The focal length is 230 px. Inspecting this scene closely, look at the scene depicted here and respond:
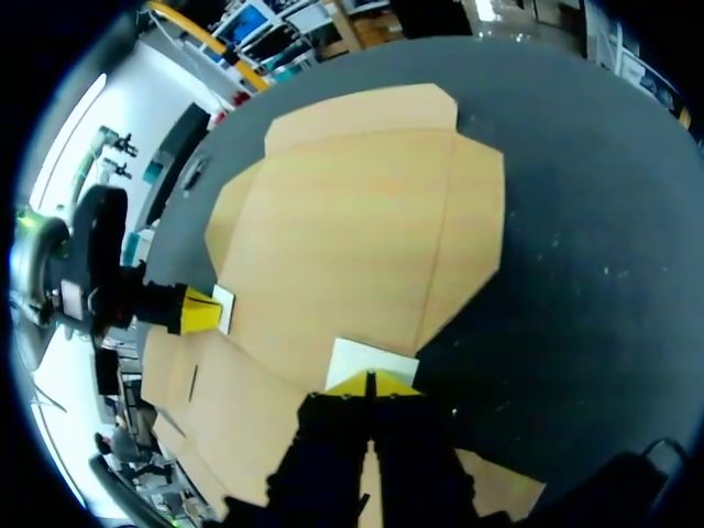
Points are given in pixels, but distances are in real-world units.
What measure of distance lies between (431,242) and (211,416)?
23.7 centimetres

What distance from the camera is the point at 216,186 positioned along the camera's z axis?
257 millimetres

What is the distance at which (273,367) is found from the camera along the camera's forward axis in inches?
5.27

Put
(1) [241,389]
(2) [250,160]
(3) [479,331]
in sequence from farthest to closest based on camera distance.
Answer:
1. (2) [250,160]
2. (1) [241,389]
3. (3) [479,331]

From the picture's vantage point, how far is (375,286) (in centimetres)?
11.7

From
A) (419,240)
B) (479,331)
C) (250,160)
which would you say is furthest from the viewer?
(250,160)

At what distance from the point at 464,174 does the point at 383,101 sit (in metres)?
0.09

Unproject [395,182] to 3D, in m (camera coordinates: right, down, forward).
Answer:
(0.016, -0.060, 0.128)

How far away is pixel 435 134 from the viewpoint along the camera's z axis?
125 millimetres

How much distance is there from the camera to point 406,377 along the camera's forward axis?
0.10 metres

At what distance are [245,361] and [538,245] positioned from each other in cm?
19.7

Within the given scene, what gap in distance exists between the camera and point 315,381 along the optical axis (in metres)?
0.12

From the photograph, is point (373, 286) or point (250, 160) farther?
point (250, 160)

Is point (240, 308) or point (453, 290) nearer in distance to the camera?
point (453, 290)

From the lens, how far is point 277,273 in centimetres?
14.9

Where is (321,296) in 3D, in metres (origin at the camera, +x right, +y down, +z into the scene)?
(-0.026, 0.008, 0.130)

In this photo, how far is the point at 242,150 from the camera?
0.25m

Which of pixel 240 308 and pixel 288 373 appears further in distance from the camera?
pixel 240 308

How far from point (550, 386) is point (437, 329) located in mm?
64

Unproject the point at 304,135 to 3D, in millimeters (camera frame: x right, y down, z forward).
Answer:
(-58, -134, 173)

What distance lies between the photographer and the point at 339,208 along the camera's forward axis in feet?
0.46

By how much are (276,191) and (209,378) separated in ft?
0.59

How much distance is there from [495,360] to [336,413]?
70 mm
